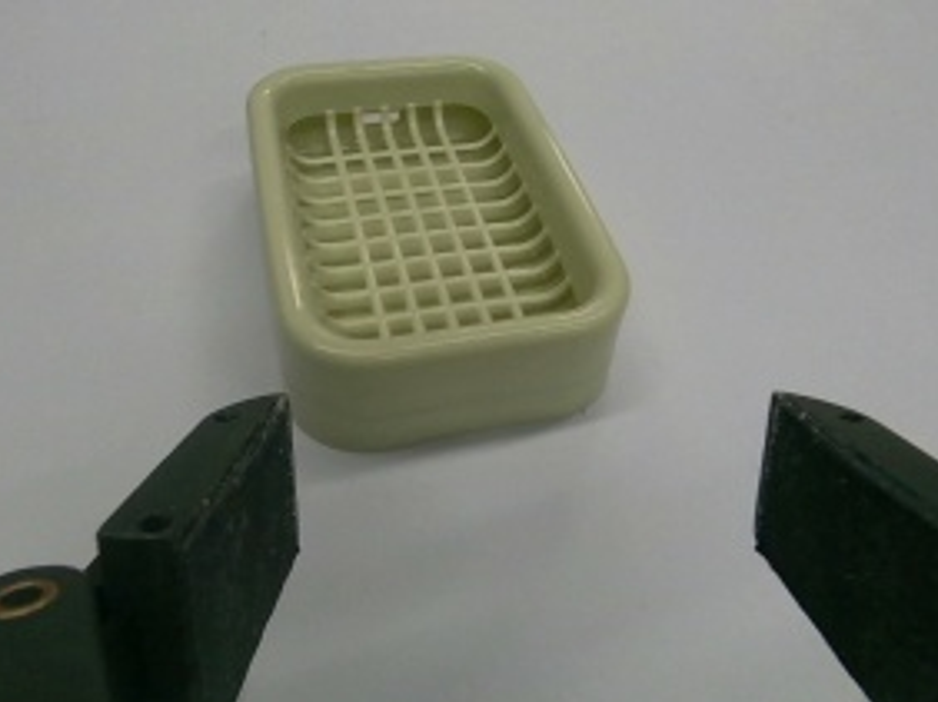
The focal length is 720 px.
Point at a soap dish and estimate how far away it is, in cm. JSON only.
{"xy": [434, 241], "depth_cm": 20.2}
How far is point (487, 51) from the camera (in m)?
0.296
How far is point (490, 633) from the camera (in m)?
0.152
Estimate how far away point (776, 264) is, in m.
0.228
